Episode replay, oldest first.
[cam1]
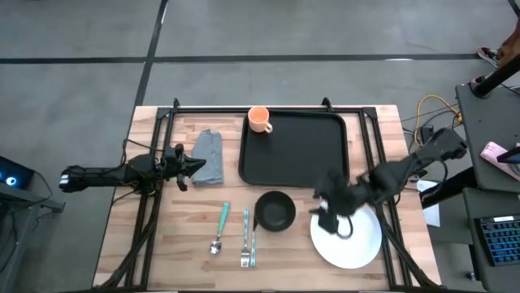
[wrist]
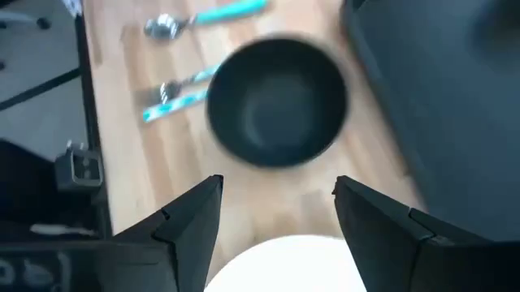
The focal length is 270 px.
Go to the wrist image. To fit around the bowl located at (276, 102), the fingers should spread 14.8 centimetres.
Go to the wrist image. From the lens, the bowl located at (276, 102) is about 32.9 centimetres away.
